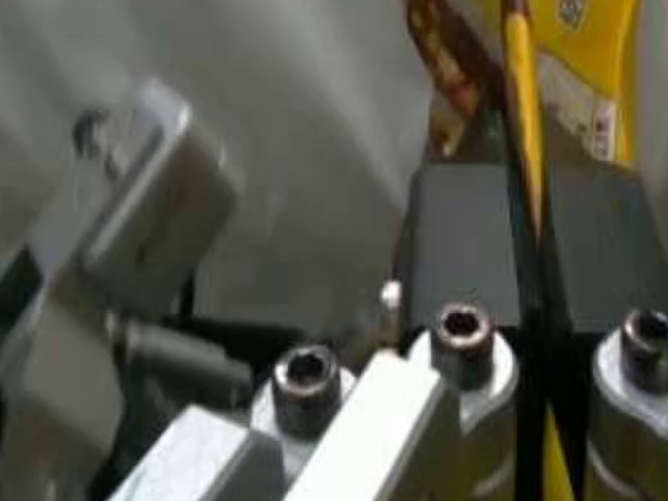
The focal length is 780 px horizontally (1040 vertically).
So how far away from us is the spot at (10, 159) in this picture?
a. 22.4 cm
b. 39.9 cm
b. 39.9 cm
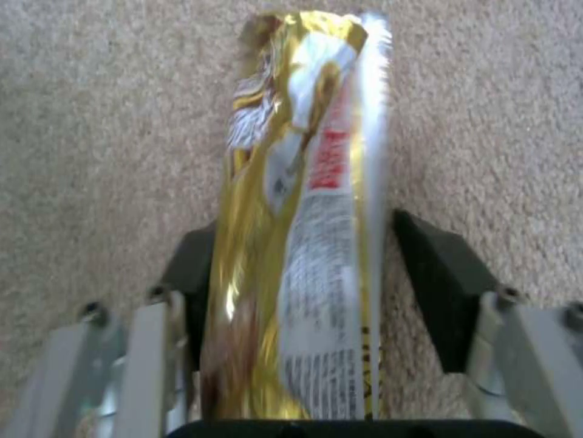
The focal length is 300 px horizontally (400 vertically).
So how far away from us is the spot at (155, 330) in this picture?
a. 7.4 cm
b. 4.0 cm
a. 7.4 cm
